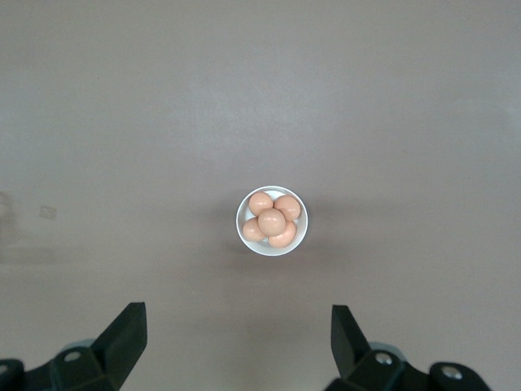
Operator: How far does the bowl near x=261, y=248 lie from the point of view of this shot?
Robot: Roughly 541 millimeters.
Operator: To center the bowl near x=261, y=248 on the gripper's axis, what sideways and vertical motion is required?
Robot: Right by 13 millimeters / down by 71 millimeters.
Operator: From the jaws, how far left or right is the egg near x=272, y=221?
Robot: Right by 30 millimeters.
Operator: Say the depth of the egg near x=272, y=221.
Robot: Roughly 515 millimeters.
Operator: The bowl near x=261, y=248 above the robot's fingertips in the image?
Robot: Yes.
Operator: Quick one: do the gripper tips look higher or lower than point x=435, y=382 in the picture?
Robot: Higher.
